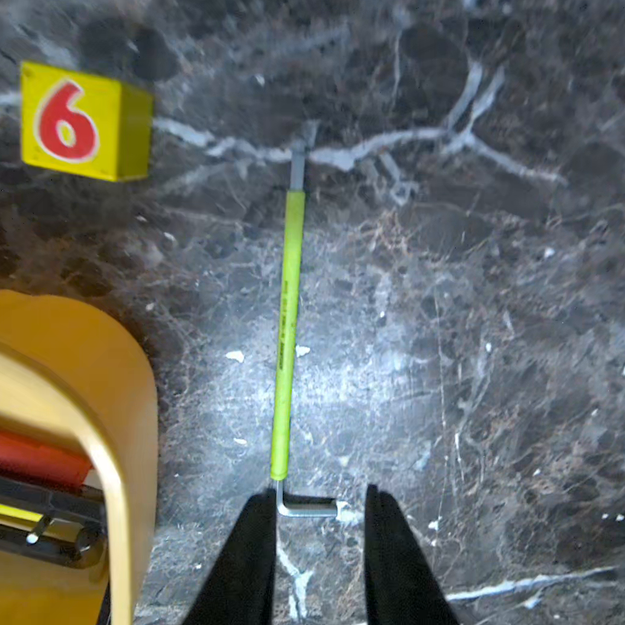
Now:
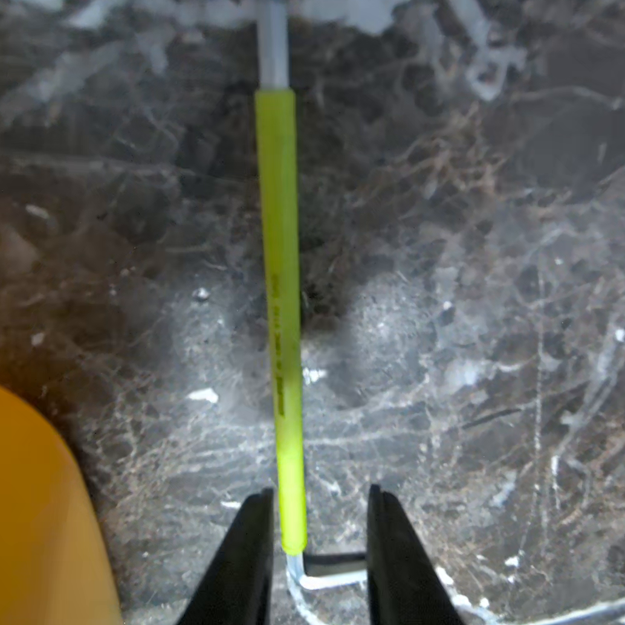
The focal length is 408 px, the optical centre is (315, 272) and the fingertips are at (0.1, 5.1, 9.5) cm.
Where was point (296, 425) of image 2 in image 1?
[288, 386]
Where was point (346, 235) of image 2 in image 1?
[326, 266]
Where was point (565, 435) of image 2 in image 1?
[461, 417]
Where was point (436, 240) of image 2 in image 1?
[375, 274]
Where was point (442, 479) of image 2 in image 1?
[381, 441]
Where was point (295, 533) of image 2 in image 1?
[280, 462]
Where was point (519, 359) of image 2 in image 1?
[427, 356]
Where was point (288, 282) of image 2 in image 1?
[293, 286]
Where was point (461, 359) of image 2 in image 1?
[391, 351]
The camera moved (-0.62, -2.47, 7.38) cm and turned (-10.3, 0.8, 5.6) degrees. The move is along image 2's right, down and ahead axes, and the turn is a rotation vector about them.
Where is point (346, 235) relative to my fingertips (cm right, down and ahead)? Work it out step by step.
Same point in image 1: (326, 266)
Lens distortion: small
With the camera's turn undone = (326, 266) rotated by (10.3, -0.8, -5.6) degrees = (316, 191)
Disparity in y = 191 - 235 = -44 px
Pixels from centre = 191 - 272 = -81 px
Depth = (focal length * move down - pixels from centre * move ahead) / disparity = (408 * (-2.47) - (-81) * 7.38) / (-44) = (-1007.76 - (-597.78)) / (-44) = -409.98 / (-44) = 9.3 cm
Right of the camera = (x - centre x) * depth / focal length = (346 - 315) * 9.3 / 408 = 0.7 cm
Down from the camera = (y - centre y) * depth / focal length = (235 - 272) * 9.3 / 408 = -0.8 cm
Offset = (right, down, depth) - fingertips = (0.7, -0.8, 9.3) - (0.1, 5.1, 9.5) = (0.6, -5.9, -0.2) cm
Is that point where the fingertips would close? no
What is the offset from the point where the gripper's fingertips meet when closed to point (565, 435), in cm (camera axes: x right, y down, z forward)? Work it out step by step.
Same point in image 1: (461, 417)
Lens distortion: small
With the camera's turn undone = (461, 417) rotated by (10.3, -0.8, -5.6) degrees = (458, 324)
Disparity in y = 324 - 435 = -111 px
Pixels from centre = 324 - 272 = 52 px
Depth = (focal length * move down - pixels from centre * move ahead) / disparity = (408 * (-2.47) - 52 * 7.38) / (-111) = (-1007.76 - 383.76) / (-111) = -1391.52 / (-111) = 12.5 cm
Right of the camera: about 7.7 cm
Down from the camera: about 4.7 cm
Offset = (right, down, depth) - fingertips = (7.7, 4.7, 12.5) - (0.1, 5.1, 9.5) = (7.6, -0.4, 3.0) cm
Is that point where the fingertips would close? no
